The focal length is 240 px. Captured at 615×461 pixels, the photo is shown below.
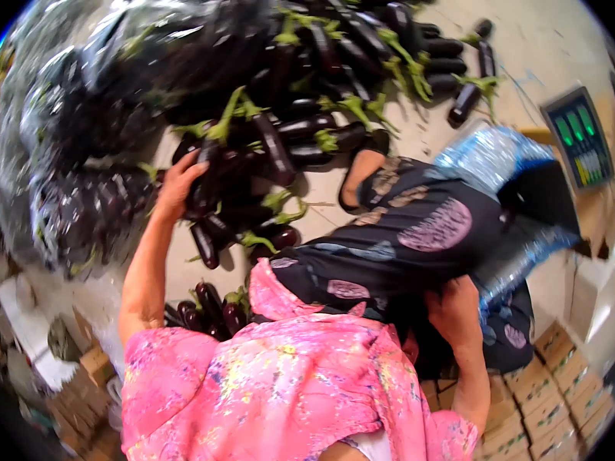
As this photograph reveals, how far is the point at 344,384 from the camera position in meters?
0.196

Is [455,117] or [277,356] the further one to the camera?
[455,117]

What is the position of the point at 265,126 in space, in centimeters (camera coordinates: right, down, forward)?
(-10.0, -25.0, 52.1)

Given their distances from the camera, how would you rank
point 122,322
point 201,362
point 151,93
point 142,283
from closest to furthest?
point 201,362, point 122,322, point 142,283, point 151,93

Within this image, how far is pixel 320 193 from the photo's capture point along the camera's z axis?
63.6 cm

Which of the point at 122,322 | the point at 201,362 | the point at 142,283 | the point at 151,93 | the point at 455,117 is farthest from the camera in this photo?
the point at 455,117

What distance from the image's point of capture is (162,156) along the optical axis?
662mm

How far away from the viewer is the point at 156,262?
13.20 inches

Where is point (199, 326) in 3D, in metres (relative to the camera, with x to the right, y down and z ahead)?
(-0.386, 0.344, 0.732)

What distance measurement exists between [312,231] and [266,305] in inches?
13.36

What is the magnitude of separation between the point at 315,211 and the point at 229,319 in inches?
17.01

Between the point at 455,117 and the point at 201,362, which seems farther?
the point at 455,117

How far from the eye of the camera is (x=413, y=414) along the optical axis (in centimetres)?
19.4

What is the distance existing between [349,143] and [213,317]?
71.5 cm

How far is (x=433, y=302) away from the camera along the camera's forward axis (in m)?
0.289

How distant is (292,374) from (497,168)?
436mm

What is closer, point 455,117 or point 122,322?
point 122,322

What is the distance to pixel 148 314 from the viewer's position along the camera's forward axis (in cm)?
29.5

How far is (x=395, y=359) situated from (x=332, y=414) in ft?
0.510

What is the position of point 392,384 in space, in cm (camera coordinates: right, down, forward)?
(10.5, 19.0, 23.2)

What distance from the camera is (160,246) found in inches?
13.55

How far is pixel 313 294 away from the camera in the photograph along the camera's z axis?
0.338 meters

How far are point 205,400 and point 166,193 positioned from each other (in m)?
0.342
